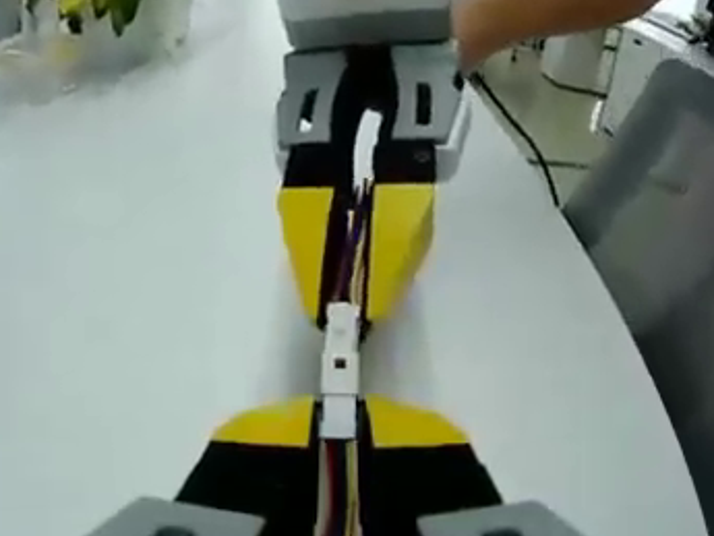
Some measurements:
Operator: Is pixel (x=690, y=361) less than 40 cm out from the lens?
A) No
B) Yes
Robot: B
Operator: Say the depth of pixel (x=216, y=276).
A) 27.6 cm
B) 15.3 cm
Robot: A
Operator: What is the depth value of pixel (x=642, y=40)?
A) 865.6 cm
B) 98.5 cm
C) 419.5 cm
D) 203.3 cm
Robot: D
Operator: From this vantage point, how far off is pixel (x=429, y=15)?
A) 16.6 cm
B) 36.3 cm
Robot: A
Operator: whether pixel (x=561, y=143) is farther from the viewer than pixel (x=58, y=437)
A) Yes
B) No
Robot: A
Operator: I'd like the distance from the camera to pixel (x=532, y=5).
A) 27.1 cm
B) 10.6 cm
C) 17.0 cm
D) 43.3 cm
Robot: A
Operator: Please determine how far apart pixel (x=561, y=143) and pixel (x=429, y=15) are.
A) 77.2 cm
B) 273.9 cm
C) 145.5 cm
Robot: B
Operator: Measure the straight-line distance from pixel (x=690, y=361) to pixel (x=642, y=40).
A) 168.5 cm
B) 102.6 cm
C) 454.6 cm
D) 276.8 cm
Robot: D
